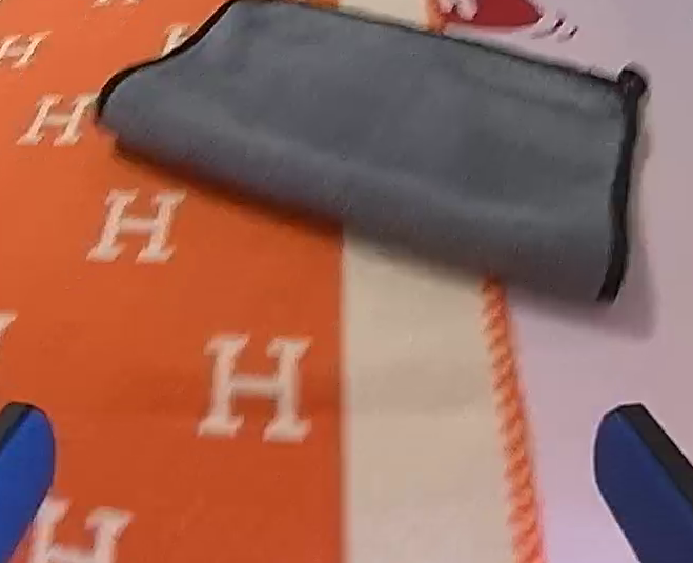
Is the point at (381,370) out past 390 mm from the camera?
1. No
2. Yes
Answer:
1
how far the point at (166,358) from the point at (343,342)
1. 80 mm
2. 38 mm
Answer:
1
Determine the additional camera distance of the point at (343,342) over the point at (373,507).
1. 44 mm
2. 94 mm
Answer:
1
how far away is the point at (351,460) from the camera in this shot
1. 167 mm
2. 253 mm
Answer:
2
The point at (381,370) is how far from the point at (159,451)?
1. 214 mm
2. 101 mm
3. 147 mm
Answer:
2
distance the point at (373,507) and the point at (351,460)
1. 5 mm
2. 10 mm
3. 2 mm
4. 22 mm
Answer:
4
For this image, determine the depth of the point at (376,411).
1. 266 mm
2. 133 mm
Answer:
1
